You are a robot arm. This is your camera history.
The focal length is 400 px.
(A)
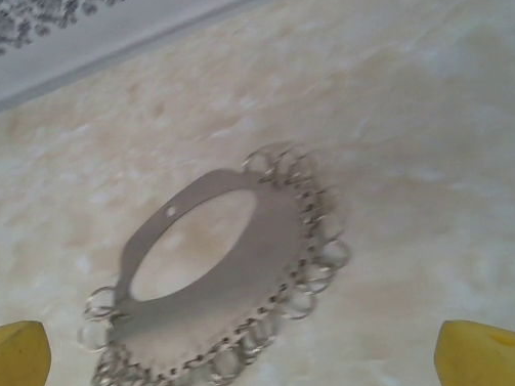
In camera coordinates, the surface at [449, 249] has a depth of 232 mm.
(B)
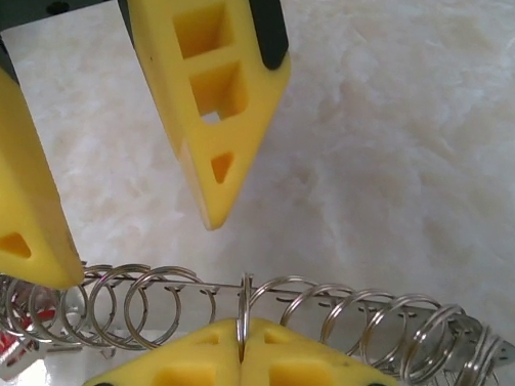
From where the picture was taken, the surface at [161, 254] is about 231 mm away.
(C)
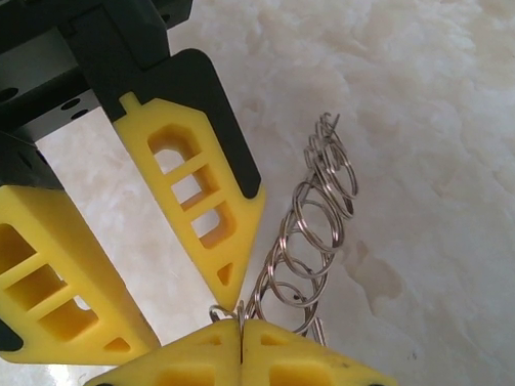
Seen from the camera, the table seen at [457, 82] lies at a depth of 320 mm.
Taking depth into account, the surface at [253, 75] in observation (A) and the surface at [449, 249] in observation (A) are 204 mm apart.
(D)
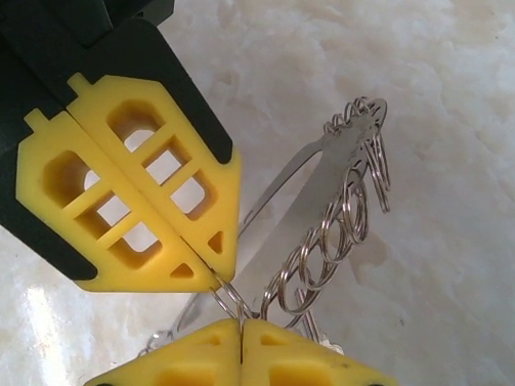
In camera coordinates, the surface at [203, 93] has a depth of 291 mm.
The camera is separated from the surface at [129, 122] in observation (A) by 366 mm.
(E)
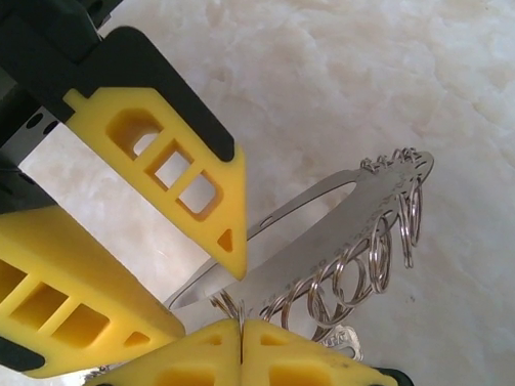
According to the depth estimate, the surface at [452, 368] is 213 mm from the camera.
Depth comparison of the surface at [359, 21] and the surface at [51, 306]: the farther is the surface at [359, 21].
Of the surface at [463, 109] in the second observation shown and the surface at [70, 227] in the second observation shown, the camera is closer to the surface at [70, 227] in the second observation shown.
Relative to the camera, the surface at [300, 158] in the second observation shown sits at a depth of 275 mm.
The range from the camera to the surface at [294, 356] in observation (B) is 73 mm.
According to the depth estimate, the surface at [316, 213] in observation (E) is 251 mm from the camera.
